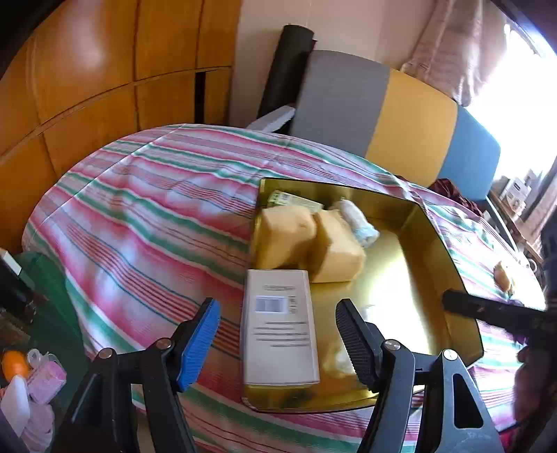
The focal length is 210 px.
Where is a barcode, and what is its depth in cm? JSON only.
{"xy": [271, 304], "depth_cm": 16.1}
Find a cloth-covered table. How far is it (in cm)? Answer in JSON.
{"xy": [146, 216], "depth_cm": 27.3}
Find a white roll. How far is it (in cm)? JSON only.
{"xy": [359, 220], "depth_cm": 26.8}
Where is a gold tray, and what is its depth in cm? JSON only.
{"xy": [439, 244], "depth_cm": 25.5}
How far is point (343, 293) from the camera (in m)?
0.237
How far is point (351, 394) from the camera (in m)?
0.160
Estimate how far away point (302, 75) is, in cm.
79.1
